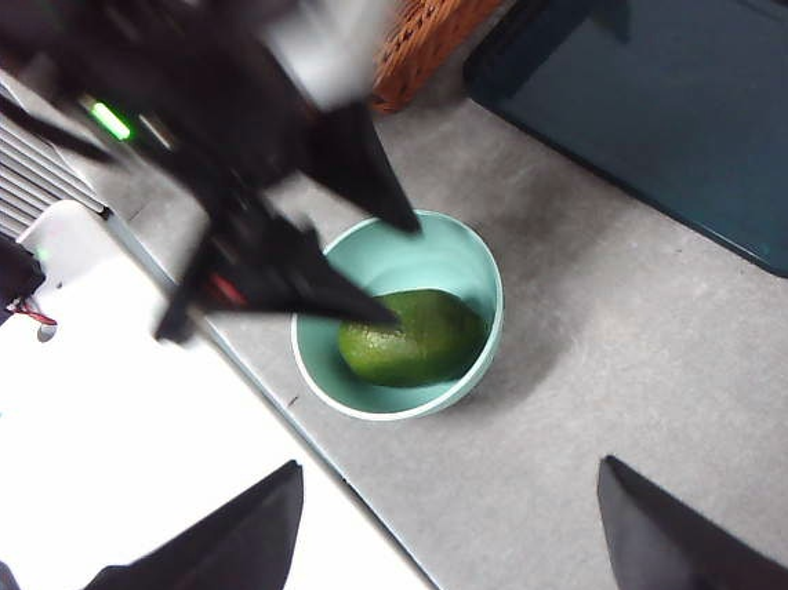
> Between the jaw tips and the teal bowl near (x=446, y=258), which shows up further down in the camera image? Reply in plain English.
The jaw tips are further down in the camera image.
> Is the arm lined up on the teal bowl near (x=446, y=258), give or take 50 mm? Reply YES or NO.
YES.
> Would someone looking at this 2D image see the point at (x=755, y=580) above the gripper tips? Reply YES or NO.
NO.
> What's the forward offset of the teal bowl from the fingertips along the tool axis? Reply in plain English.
249 mm from the fingertips.
